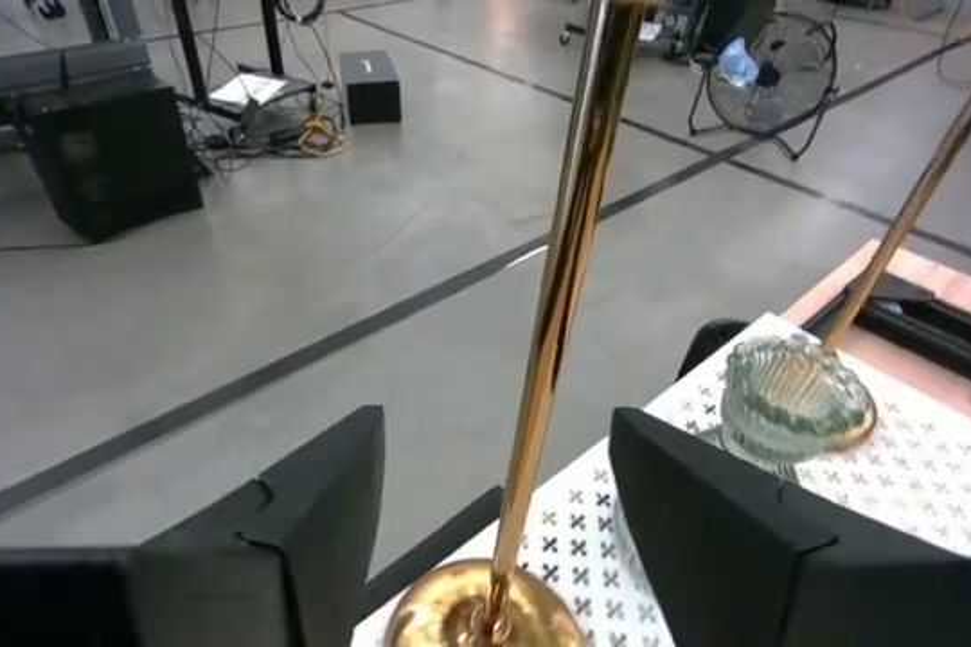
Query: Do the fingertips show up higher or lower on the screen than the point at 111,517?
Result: Higher.
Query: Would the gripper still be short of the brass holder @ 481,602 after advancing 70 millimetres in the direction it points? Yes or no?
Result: No.
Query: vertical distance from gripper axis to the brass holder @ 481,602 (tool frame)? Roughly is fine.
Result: Down by 95 millimetres.
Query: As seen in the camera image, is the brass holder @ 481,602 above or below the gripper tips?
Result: Below.
